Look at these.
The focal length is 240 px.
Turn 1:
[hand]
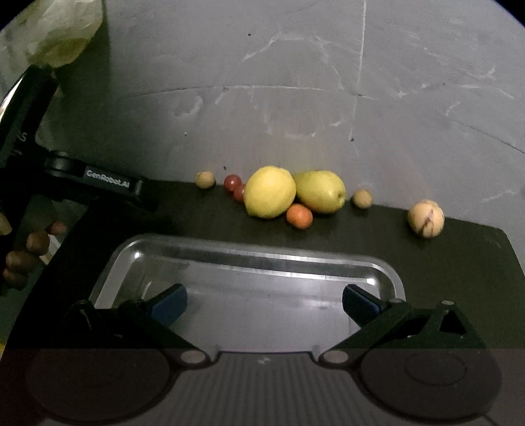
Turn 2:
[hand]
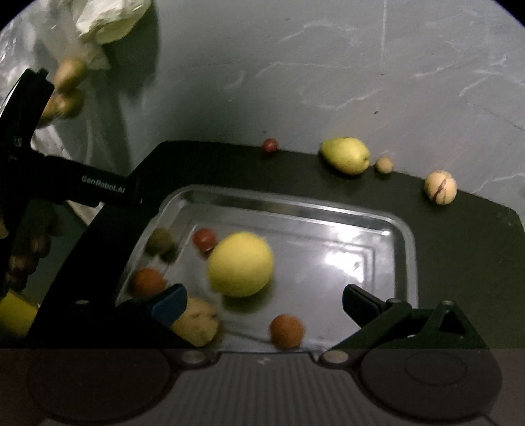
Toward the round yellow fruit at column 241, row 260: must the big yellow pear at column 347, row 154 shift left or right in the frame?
Left.
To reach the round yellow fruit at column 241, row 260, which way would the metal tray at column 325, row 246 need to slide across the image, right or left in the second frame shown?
Left.
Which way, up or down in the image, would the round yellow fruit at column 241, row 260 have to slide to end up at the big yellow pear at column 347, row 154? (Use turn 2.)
Up.
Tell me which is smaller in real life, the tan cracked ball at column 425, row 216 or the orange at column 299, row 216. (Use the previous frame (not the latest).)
The orange.
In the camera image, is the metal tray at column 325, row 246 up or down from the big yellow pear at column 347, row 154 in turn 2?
Down.
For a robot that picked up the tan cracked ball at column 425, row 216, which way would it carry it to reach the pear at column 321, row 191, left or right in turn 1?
Left.
